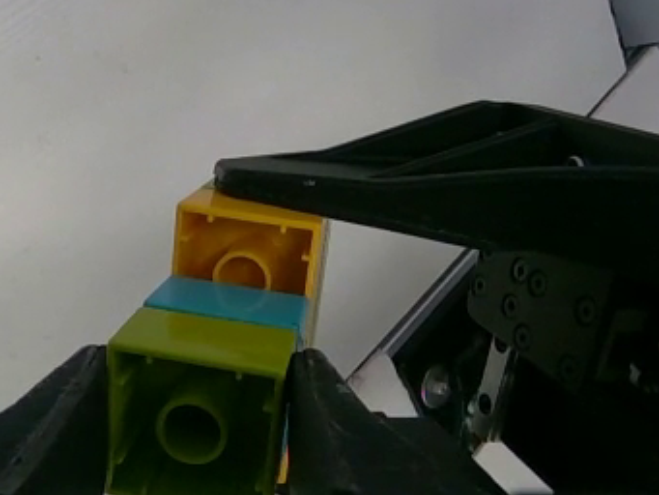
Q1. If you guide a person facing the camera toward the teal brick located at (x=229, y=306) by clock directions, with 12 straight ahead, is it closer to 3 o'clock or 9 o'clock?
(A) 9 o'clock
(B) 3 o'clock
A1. B

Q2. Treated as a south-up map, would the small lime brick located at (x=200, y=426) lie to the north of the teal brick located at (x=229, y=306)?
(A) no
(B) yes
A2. B

